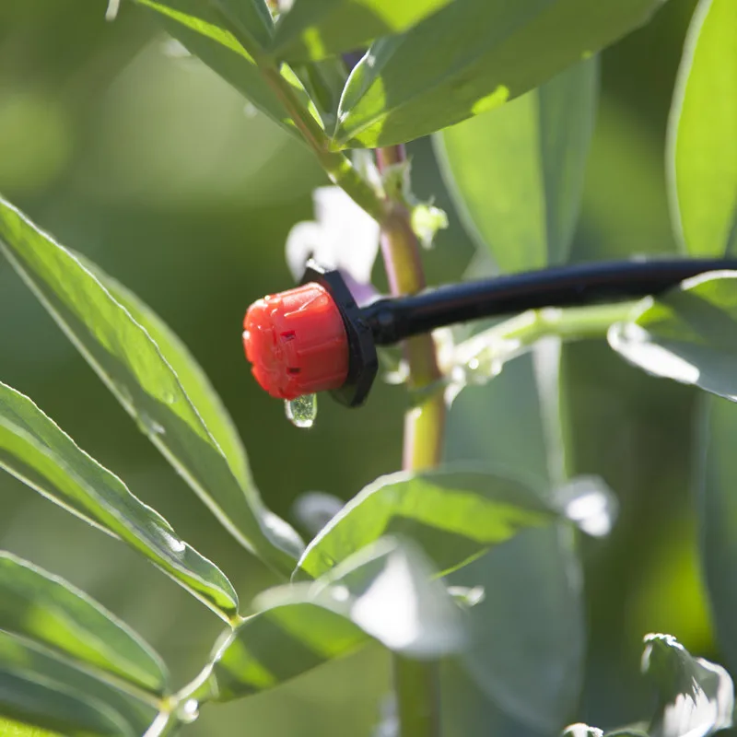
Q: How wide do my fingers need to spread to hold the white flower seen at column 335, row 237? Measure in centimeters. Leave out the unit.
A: 1.5
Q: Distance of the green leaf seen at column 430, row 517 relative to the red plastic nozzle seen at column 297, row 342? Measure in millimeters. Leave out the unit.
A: 33
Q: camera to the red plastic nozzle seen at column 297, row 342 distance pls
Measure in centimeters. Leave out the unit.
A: 22.7
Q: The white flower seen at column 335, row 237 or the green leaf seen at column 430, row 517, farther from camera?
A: white flower
